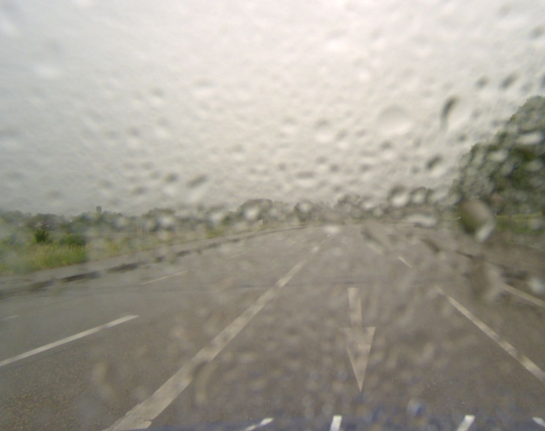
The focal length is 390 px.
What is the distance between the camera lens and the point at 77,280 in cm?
1331

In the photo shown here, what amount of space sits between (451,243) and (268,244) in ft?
35.6

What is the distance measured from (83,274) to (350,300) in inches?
486

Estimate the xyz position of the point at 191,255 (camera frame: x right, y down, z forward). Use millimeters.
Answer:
(-3720, 1985, 20144)

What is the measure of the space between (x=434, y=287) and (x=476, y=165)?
2039 inches

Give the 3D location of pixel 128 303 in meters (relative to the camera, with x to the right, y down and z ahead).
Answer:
(-2.99, 1.91, 9.08)

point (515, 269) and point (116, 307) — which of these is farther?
point (515, 269)

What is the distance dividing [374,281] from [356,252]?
289 inches

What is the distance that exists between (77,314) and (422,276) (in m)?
7.66

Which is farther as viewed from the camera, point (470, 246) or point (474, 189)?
point (474, 189)

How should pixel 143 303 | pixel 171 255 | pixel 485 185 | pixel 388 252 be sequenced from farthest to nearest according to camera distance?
pixel 485 185
pixel 171 255
pixel 388 252
pixel 143 303

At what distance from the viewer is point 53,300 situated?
1040 centimetres

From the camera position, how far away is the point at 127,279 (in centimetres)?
1323

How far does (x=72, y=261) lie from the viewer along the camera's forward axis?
54.7 feet

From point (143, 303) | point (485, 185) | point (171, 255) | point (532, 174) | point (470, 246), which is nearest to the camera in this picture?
point (143, 303)

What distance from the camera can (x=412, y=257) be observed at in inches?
540

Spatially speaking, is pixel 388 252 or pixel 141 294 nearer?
pixel 141 294

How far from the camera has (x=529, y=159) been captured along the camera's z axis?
26842 millimetres

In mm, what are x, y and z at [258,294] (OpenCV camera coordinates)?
(-222, 1757, 8887)

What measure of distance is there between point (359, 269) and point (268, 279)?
2.81 metres

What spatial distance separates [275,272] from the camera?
40.1 ft

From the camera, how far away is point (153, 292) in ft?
33.3

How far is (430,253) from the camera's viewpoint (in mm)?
14739
